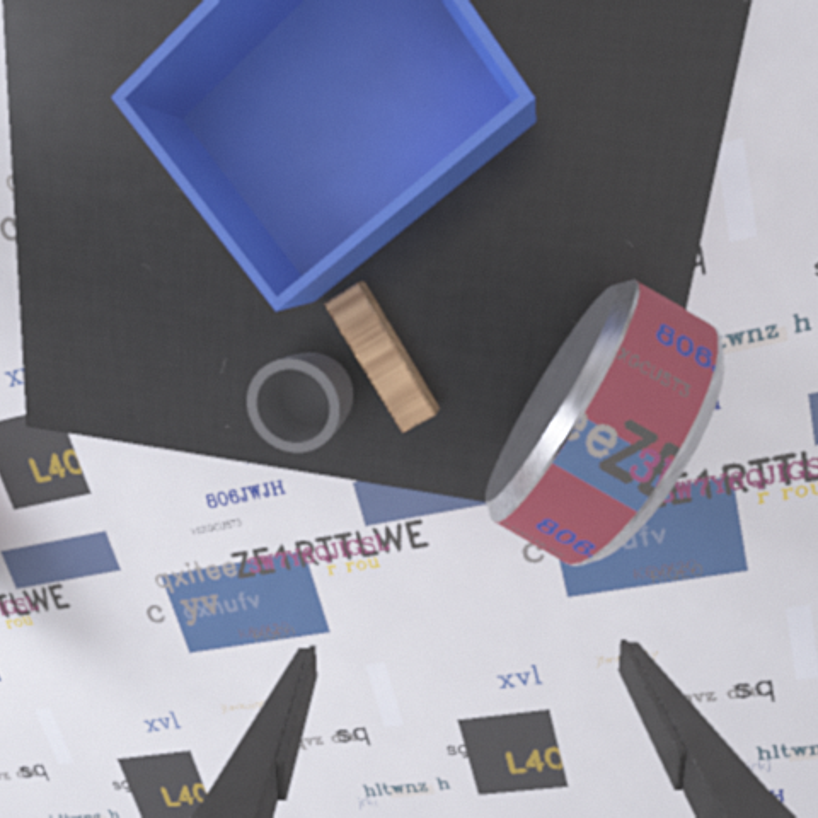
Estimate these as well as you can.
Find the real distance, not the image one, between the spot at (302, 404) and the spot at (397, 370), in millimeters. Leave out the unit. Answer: 45
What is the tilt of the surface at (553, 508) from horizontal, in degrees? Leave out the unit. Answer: 26
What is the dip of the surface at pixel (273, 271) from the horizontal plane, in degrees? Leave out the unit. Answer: 90
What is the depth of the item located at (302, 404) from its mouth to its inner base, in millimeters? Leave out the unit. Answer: 21
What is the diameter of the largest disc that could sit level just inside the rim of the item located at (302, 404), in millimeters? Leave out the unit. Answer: 28
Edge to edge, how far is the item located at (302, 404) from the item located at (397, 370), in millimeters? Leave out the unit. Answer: 9
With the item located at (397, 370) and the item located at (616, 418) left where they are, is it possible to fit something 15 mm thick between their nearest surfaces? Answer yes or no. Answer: Yes
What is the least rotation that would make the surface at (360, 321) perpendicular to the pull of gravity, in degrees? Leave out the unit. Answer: 0
